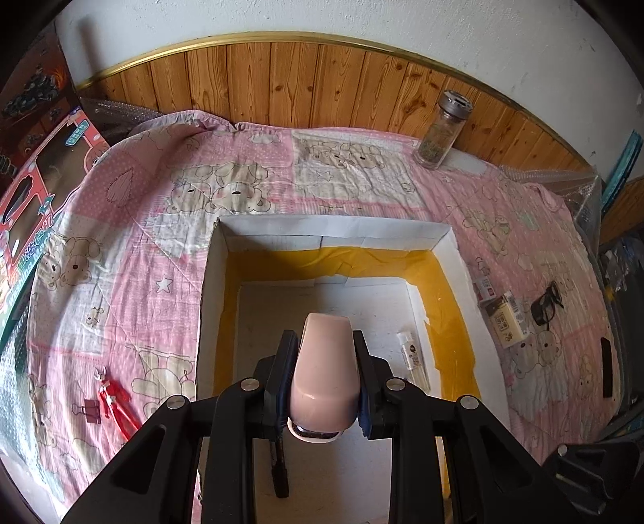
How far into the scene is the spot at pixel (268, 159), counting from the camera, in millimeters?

423 millimeters

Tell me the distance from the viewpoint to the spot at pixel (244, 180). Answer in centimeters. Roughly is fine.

38 centimeters

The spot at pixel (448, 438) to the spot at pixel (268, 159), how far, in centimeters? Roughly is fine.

47 centimeters

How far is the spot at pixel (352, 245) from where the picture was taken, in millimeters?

237 millimeters

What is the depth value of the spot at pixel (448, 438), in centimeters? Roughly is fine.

6 centimeters

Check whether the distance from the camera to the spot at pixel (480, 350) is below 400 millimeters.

yes

